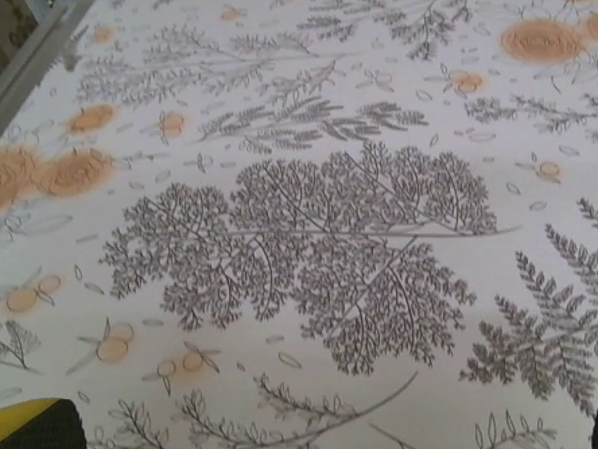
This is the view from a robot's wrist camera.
Q: Distance of the point at (500, 417) from the lens? In cm, please. Roughly is fine.
A: The point at (500, 417) sits about 15 cm away.
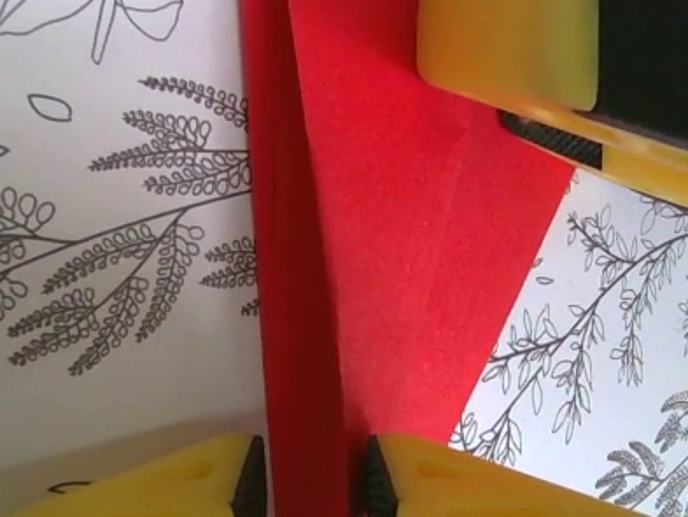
Q: Distance of the point at (247, 274) from the lens? In cm, please. Roughly is fine.
A: The point at (247, 274) sits about 10 cm away.
